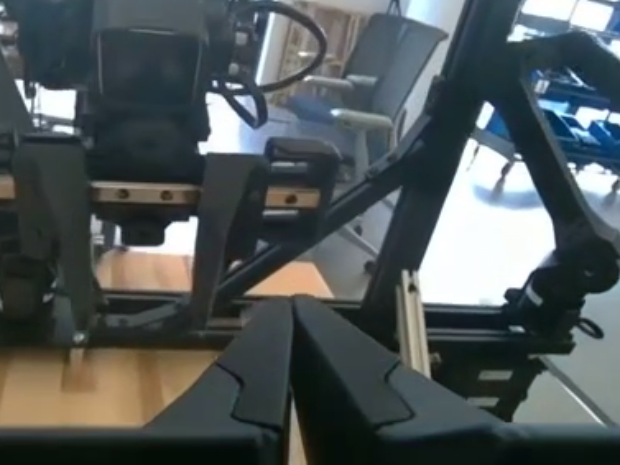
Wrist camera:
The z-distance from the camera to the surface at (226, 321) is 0.546 m.
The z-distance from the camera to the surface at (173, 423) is 0.056 m.
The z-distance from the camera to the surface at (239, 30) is 0.260 m.
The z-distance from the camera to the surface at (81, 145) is 0.216 m.
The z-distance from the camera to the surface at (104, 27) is 0.211 m.
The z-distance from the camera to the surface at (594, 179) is 4.665 m.
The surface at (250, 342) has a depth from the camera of 0.081 m.
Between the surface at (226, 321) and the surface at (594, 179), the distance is 4.799 m.
